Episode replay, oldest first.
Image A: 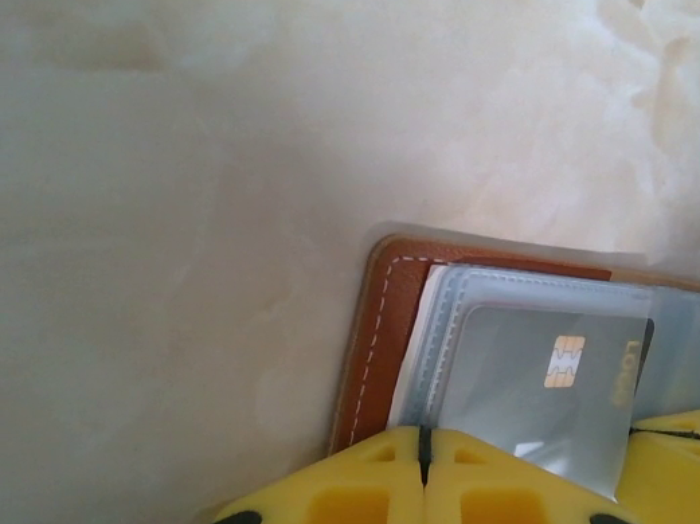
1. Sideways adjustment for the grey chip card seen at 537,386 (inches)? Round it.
1 inch to the right
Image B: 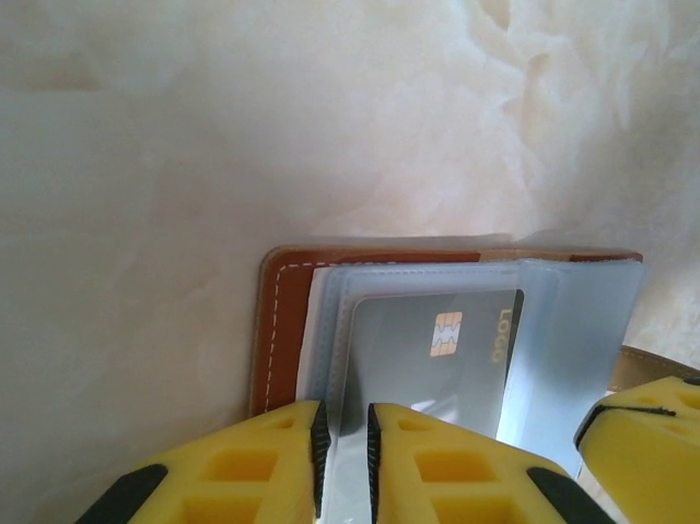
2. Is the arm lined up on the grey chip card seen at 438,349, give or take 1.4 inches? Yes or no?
Yes
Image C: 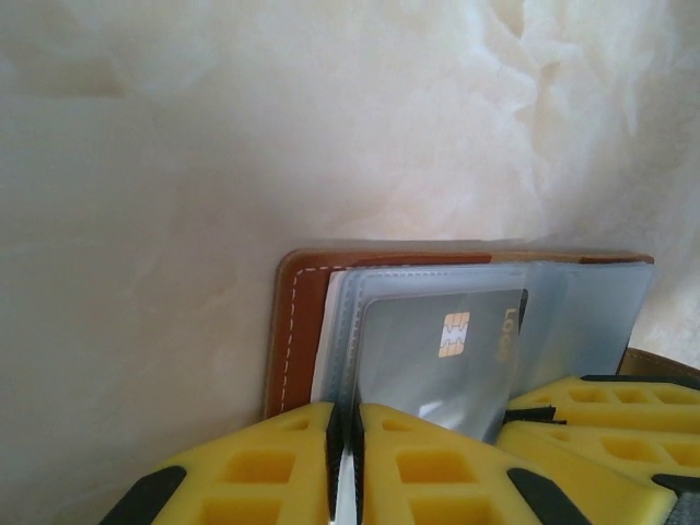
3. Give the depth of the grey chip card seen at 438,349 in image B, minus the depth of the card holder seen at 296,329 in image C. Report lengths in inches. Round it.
1 inch
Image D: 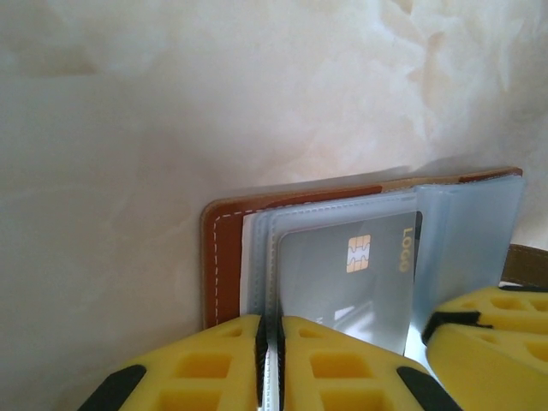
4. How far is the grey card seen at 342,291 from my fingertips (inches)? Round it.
1 inch
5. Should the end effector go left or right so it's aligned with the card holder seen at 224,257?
Left
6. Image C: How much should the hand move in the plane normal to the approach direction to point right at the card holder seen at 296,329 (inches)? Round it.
0 inches to the left, 1 inch up
